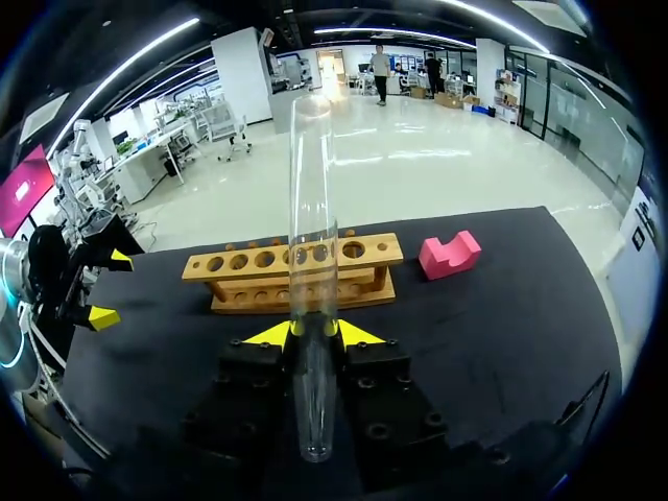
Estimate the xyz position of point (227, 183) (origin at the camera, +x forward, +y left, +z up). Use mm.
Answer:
(2327, 1085, 695)

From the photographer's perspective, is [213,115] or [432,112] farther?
[432,112]

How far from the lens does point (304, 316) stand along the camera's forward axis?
0.311ft

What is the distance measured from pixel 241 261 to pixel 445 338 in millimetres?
246

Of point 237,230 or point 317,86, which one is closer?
point 237,230

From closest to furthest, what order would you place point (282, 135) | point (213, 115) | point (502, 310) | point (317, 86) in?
point (502, 310) → point (213, 115) → point (282, 135) → point (317, 86)

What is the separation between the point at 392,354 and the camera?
72 mm

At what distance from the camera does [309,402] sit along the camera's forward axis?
3.36 inches

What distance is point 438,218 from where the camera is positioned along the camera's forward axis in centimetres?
34.9

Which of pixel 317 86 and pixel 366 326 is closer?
pixel 366 326

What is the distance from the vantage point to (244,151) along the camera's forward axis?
301.6 cm

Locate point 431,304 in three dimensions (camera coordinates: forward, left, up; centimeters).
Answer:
(24.2, -13.7, -7.6)

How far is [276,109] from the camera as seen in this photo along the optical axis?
311.5 cm

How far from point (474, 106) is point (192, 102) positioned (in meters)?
6.76

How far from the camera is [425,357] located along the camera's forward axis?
197mm

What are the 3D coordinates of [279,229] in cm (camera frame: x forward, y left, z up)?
(161.5, 30.9, 10.5)

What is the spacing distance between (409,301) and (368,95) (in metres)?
6.56

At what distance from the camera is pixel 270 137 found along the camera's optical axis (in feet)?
10.98

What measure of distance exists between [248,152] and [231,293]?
3.16 m

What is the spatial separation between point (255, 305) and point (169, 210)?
2.56 m

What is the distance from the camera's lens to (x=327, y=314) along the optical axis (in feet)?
0.31

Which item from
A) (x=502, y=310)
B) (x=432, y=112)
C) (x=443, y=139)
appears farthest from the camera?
(x=432, y=112)

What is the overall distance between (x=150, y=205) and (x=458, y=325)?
3.39 m
